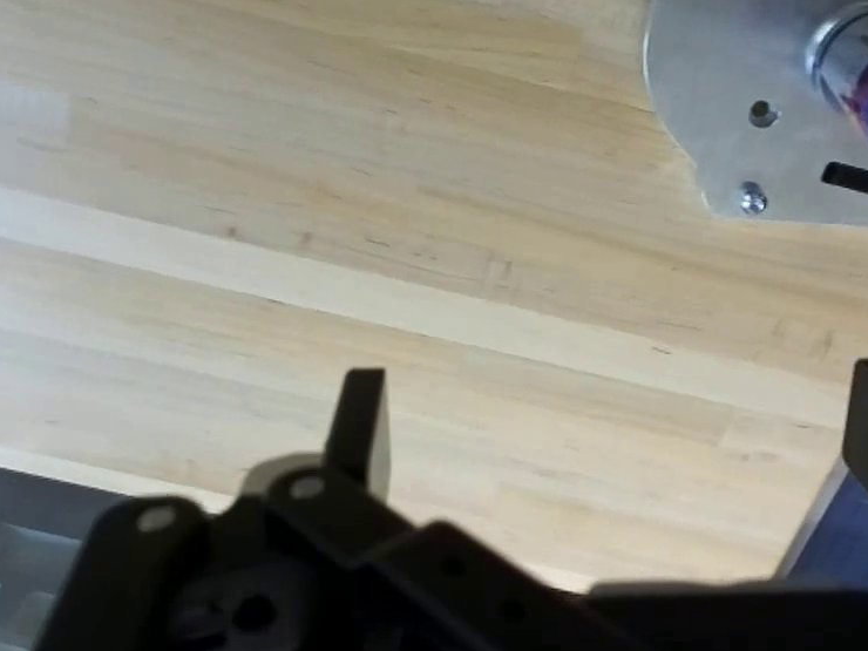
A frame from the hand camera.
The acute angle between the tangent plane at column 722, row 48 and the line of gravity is 89°.
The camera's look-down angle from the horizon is 60°.
